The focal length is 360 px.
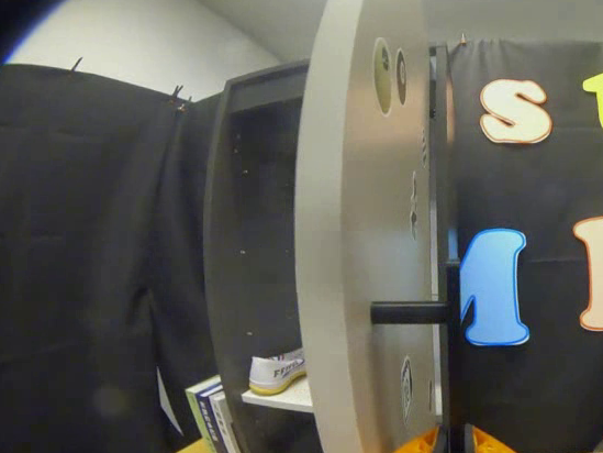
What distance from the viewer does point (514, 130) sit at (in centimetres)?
34.1

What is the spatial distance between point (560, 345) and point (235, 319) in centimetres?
32.5

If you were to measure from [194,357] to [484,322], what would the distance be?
1.521 feet

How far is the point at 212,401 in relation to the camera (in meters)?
0.323

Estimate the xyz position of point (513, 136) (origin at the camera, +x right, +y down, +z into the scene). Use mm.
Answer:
(220, -125, 341)

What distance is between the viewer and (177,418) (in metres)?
0.599

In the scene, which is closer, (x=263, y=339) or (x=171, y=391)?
(x=263, y=339)

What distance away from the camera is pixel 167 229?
2.065ft

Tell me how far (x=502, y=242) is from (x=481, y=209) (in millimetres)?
47

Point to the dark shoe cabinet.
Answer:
[248, 243]

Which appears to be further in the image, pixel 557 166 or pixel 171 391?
pixel 171 391

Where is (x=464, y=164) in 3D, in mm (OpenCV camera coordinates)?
(171, -84, 365)

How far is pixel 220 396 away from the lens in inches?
12.95

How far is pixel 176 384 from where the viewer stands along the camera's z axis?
1.936ft

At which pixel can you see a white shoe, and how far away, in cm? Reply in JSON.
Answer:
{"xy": [278, 372], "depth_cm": 26.4}

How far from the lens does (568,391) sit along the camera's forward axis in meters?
0.267

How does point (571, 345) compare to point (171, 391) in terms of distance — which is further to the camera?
point (171, 391)

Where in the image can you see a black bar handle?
(409,312)

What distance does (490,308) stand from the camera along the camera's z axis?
322 mm

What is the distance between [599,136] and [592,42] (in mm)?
171
